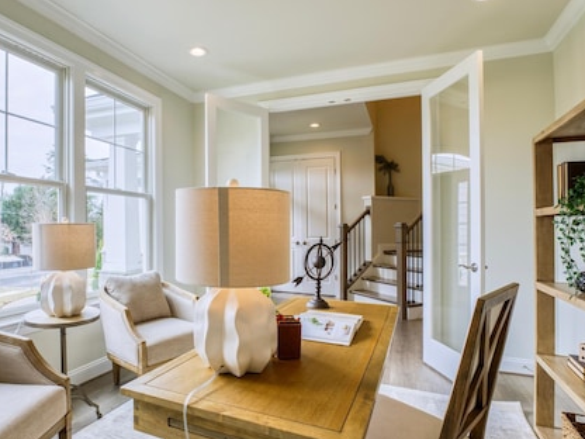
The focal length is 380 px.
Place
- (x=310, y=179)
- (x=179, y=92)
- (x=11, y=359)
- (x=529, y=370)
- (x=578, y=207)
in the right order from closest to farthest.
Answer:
(x=11, y=359) → (x=578, y=207) → (x=529, y=370) → (x=179, y=92) → (x=310, y=179)

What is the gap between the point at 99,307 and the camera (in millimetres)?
2671

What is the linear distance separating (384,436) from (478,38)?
3130mm

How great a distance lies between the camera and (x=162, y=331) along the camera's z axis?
8.30 ft

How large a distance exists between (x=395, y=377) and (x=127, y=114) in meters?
3.21

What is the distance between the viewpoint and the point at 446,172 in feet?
10.7

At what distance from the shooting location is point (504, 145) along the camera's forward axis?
3417mm

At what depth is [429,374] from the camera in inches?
124

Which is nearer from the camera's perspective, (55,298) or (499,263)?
(55,298)

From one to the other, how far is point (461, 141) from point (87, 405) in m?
3.28

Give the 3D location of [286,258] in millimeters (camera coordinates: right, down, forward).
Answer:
(-27, 116, 1122)

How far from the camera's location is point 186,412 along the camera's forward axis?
2.93ft

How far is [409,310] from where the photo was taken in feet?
15.9

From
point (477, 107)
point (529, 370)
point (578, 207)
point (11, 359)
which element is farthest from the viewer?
point (529, 370)

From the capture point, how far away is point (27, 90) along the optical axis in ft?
7.89

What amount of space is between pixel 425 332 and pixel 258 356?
2.71 m

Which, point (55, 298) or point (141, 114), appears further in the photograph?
point (141, 114)

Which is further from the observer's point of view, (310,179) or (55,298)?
(310,179)

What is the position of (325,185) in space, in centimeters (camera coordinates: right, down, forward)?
(48, -55, 635)

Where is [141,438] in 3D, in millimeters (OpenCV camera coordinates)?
(-854, 1231, 1984)

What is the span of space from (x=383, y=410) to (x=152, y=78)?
3.39 metres

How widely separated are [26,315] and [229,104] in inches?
92.9

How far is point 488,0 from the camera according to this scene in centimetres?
278
